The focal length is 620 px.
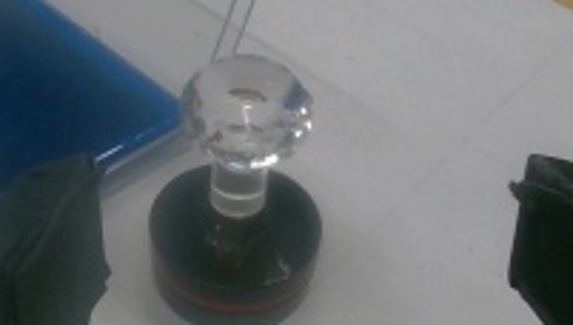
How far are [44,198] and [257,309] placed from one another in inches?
4.30

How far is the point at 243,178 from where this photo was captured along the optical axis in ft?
0.549

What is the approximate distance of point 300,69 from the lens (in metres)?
0.289

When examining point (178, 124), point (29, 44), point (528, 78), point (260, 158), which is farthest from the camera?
point (528, 78)

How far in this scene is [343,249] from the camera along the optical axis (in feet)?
0.711

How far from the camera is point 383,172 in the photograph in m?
0.247

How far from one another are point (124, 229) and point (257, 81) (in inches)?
3.20

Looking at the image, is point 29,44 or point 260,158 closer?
point 260,158

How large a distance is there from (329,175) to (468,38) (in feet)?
0.446

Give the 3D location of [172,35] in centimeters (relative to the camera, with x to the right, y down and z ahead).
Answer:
(-5.4, -6.0, 29.3)

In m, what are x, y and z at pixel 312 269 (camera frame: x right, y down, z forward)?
(0.008, 0.033, 0.188)

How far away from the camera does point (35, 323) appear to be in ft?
0.233

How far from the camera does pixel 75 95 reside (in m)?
0.233

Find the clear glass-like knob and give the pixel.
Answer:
(249, 121)

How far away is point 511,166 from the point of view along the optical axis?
0.855 ft

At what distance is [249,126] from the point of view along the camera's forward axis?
15.3 cm

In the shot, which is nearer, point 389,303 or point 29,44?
point 389,303

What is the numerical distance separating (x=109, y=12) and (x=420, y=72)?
0.152m
